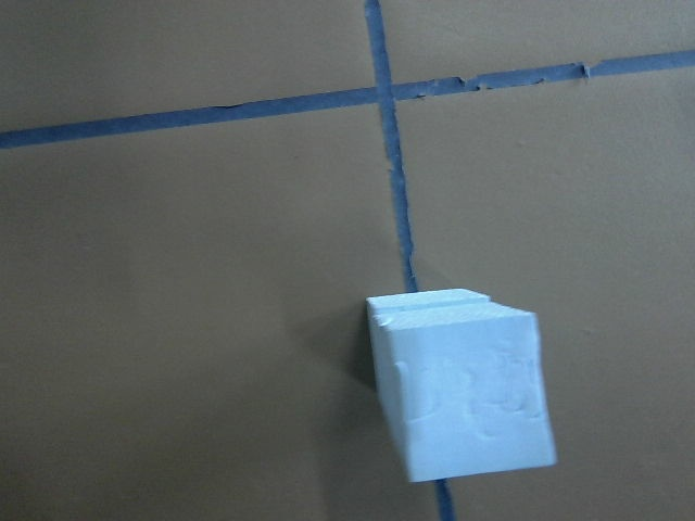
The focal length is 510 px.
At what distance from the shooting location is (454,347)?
18.8 cm

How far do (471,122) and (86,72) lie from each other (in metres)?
0.240

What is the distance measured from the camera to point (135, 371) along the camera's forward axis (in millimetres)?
313

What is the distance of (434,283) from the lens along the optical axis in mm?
317

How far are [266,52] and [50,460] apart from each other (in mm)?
286

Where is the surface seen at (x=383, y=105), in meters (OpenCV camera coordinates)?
(0.022, -0.098, 0.314)

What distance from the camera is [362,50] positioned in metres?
0.313

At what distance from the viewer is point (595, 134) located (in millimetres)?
318

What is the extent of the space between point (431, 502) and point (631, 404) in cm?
14.2

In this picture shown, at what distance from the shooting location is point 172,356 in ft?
1.027

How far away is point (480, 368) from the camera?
0.187m

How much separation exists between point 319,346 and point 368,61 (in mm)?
180

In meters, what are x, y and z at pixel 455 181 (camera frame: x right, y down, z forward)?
(0.067, -0.051, 0.316)

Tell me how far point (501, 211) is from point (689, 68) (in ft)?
0.497

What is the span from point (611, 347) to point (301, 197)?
219 mm

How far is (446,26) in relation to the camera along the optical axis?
12.38 inches

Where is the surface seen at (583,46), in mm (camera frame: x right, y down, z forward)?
(148, -137, 317)

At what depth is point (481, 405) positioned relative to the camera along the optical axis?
18.6cm
